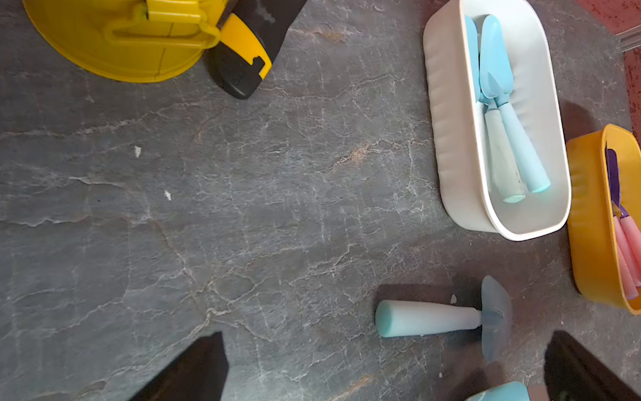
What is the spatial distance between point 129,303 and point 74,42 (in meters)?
0.131

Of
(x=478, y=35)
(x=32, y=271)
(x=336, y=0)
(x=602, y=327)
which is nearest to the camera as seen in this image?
(x=32, y=271)

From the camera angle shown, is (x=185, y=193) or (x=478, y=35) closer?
(x=185, y=193)

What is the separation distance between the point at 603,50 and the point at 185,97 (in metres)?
0.794

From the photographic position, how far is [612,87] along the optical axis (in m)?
0.594

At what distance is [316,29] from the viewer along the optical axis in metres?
0.281

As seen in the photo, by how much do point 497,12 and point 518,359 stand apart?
37.5 cm

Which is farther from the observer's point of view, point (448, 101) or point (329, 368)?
point (448, 101)

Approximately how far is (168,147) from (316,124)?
105 millimetres

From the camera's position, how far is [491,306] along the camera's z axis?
32.4 cm

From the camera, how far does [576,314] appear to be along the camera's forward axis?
449 millimetres

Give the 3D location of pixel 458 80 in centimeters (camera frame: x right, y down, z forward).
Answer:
(12.6, -10.3, 28.6)

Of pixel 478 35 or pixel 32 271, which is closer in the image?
pixel 32 271

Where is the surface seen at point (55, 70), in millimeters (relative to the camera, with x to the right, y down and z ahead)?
(-140, -68, 207)

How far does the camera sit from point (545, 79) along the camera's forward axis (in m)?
0.353

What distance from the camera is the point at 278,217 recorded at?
0.259 meters

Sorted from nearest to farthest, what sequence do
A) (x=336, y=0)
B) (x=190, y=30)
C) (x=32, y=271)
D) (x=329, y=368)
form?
(x=190, y=30) → (x=32, y=271) → (x=329, y=368) → (x=336, y=0)

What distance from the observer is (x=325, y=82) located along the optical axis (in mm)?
282

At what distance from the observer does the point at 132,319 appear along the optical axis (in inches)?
8.63

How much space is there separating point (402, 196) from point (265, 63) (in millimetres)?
161

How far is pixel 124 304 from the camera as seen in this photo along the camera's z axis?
0.217 meters

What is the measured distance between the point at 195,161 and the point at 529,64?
380mm

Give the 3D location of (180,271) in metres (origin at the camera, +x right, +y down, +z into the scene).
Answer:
(-0.081, 0.038, 0.230)
